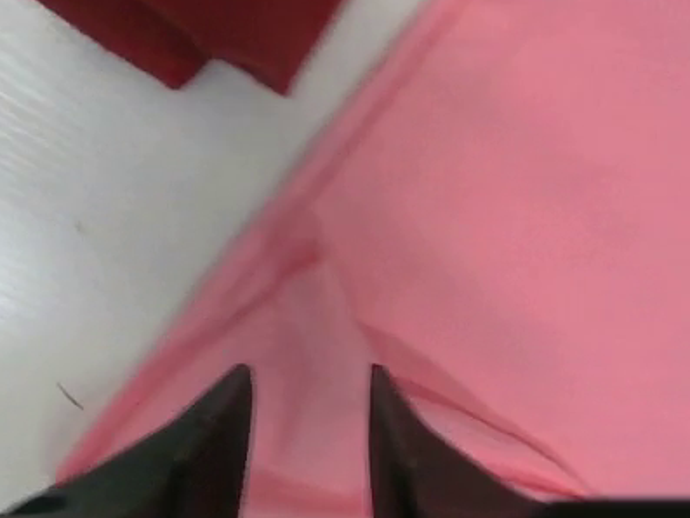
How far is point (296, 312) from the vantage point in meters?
0.24

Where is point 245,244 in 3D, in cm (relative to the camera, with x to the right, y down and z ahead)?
(-3.3, -0.5, 22.5)

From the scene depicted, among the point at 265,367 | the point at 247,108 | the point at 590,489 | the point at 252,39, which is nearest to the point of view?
the point at 252,39

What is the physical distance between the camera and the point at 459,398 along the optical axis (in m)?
0.27

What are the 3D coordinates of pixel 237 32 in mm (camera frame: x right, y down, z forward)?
(-26, -54, 167)

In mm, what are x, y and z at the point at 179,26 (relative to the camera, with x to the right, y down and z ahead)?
(-38, -53, 160)

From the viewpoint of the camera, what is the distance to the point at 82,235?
0.21 m

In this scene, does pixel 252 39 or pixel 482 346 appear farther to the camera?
pixel 482 346

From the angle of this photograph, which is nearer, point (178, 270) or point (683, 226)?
point (178, 270)

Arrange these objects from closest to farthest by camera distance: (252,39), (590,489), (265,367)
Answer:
(252,39), (265,367), (590,489)

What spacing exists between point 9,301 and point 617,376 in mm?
237

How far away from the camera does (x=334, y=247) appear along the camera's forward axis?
234 mm

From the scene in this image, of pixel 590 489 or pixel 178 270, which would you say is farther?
pixel 590 489

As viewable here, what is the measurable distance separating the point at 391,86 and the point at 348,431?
128mm

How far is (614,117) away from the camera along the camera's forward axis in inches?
9.74

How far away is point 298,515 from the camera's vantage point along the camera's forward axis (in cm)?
26.5

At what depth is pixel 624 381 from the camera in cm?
29.0

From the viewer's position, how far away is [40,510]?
0.235ft

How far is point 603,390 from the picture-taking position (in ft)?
0.94

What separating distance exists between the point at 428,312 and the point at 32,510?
0.19m

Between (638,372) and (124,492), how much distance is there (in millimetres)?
261

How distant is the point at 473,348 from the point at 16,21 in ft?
0.61
